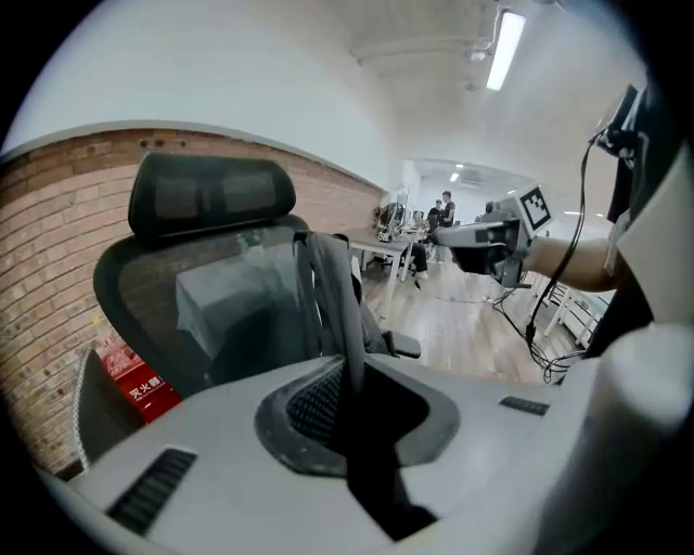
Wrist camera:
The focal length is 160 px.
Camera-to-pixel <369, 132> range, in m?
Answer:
I'd say 1.52 m.
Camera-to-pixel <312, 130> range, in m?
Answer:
I'd say 0.90 m.
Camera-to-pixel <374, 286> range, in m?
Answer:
I'd say 2.24 m.
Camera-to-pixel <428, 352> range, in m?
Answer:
I'd say 1.22 m.
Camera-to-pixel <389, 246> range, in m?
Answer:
I'd say 1.39 m.
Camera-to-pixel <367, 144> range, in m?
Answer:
I'd say 1.56 m.
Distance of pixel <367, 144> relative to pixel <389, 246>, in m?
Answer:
That's roughly 1.26 m.
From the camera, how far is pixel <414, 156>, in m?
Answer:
About 2.29 m.
